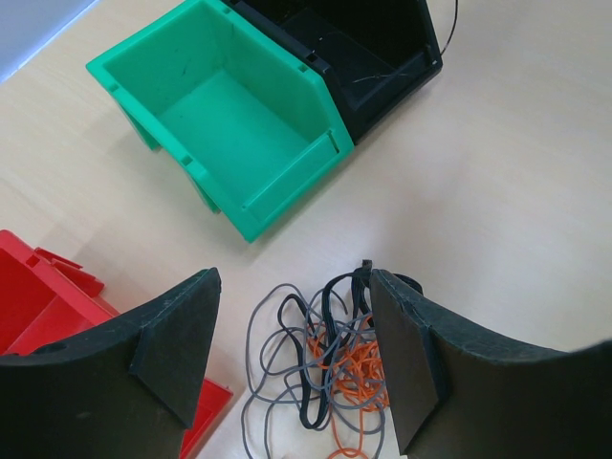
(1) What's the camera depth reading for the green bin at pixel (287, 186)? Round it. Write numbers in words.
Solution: twenty-nine centimetres
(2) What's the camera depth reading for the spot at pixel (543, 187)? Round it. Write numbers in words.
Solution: thirty-three centimetres
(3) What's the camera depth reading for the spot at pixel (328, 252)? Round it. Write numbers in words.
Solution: thirty-one centimetres
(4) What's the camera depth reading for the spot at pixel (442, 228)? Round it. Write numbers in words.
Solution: thirty-two centimetres
